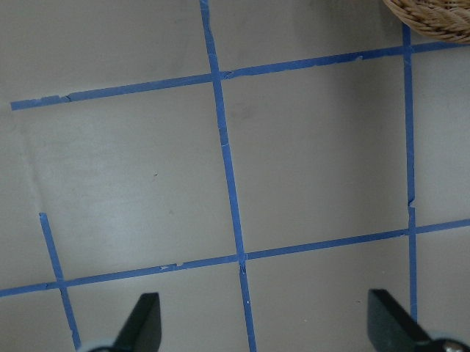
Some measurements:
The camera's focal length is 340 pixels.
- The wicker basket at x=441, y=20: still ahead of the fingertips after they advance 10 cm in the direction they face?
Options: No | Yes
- Yes
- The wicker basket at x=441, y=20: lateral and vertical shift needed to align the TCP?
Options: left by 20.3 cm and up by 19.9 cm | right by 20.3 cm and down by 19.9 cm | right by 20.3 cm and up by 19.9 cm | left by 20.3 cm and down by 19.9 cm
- right by 20.3 cm and up by 19.9 cm
